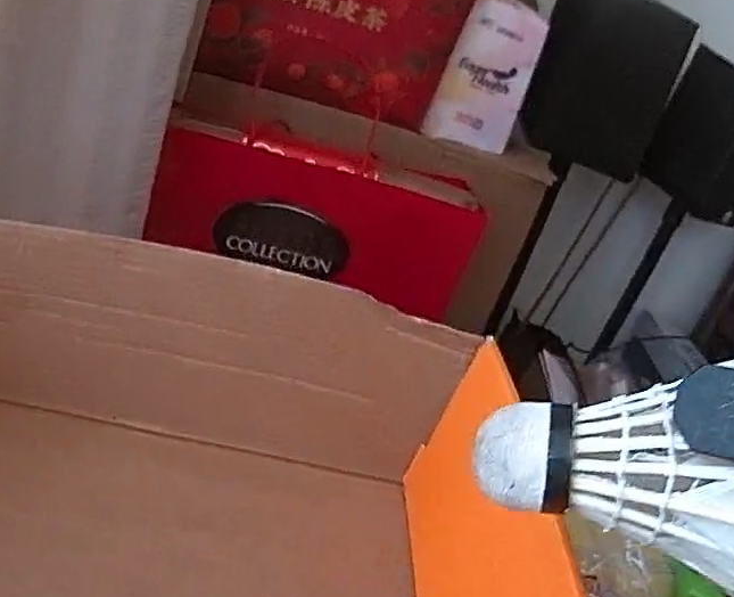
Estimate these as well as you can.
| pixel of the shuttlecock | (649, 477) |
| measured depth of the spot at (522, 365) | 100.4 cm |
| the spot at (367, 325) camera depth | 30.8 cm |
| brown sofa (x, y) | no brown sofa in this image |
